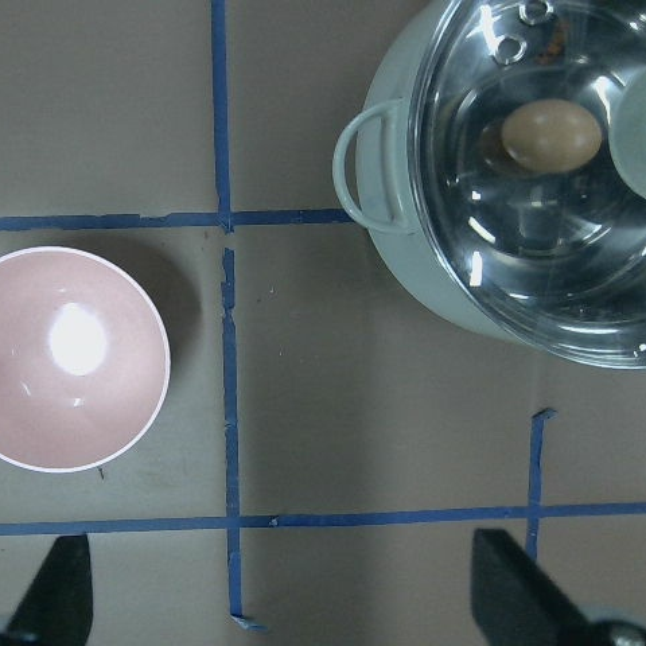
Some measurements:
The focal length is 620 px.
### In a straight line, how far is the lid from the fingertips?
249 mm.

